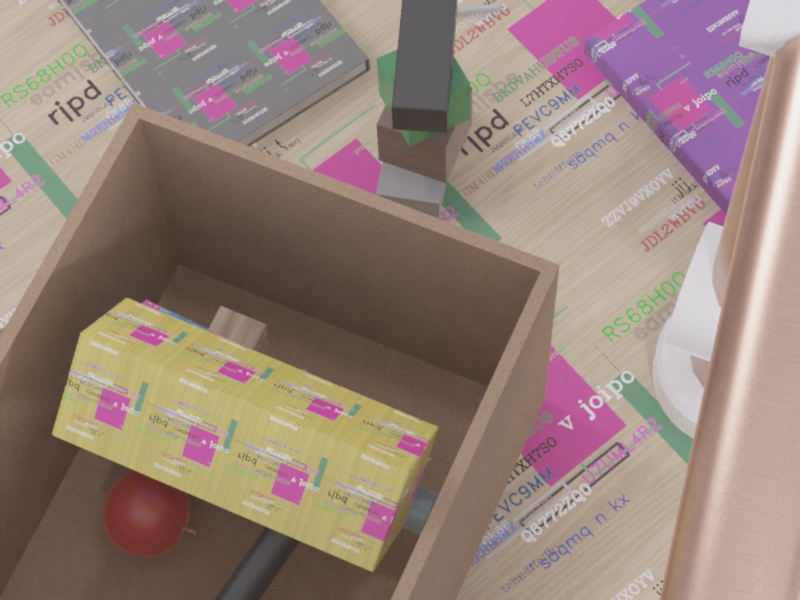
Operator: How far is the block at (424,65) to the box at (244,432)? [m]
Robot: 0.33
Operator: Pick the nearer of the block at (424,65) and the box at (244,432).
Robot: box
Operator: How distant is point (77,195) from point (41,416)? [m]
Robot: 0.25
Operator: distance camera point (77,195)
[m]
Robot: 1.57
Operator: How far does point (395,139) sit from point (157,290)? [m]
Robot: 0.21
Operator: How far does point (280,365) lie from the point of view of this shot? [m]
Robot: 1.28
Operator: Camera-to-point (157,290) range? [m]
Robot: 1.51
